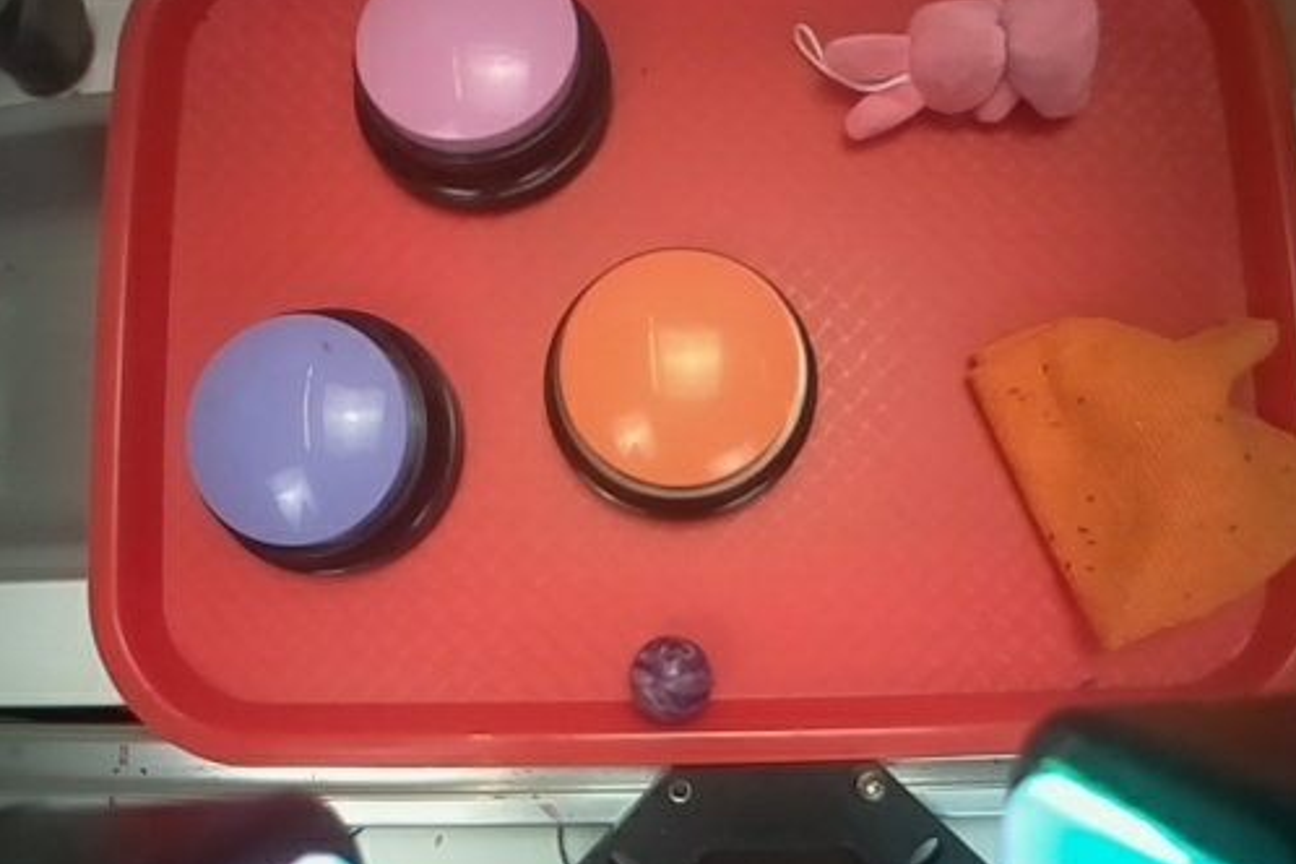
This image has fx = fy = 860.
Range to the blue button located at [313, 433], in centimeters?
About 25.0 cm
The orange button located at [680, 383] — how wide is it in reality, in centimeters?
About 7.7 cm
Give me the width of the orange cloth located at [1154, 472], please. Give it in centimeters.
About 7.7 cm
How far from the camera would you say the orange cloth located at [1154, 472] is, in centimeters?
About 26.3 cm
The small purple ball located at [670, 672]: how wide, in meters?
About 0.025 m
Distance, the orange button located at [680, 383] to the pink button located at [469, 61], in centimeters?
About 12.3 cm
